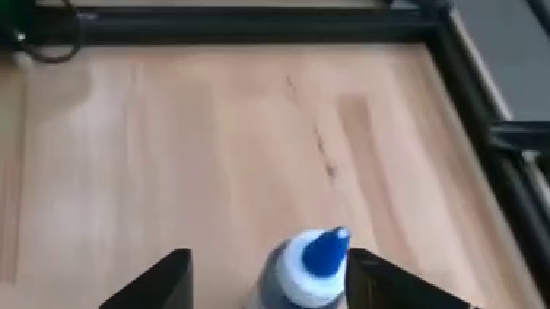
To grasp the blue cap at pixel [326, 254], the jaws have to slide right.
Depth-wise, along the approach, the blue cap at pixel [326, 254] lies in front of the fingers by 0.05 m.
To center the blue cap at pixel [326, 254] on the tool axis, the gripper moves 0.02 m to the right and 0.03 m down.
